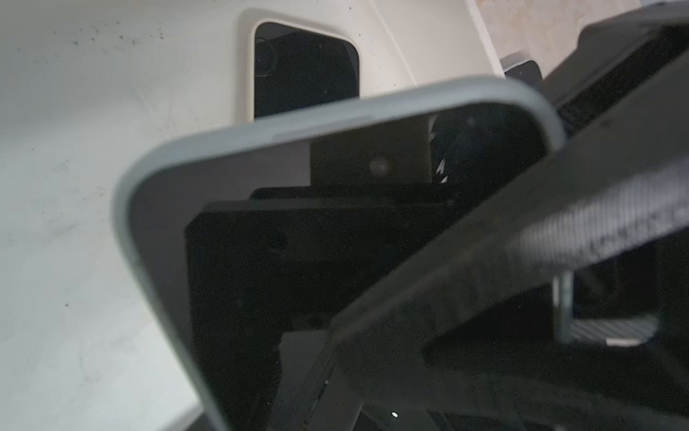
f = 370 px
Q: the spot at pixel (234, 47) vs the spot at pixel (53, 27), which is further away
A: the spot at pixel (234, 47)
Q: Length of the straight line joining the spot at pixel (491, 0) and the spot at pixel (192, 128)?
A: 11.0in
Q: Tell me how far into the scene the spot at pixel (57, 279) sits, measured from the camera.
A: 8.0in
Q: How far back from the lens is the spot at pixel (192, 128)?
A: 8.8in
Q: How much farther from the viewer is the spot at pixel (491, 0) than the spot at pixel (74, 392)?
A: 4.3in
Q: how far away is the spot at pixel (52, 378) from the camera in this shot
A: 8.0in
